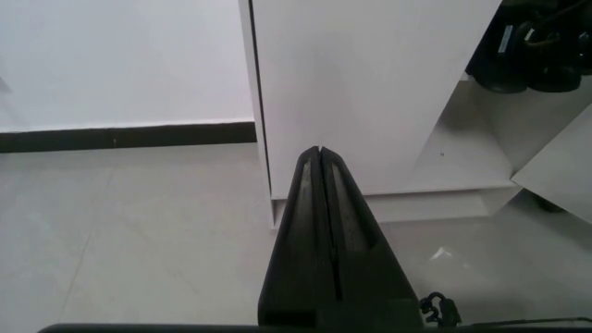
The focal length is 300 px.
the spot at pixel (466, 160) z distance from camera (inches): 19.9
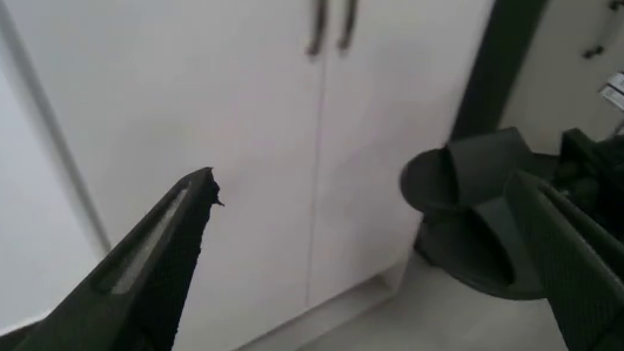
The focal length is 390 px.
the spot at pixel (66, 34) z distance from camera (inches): 8.5
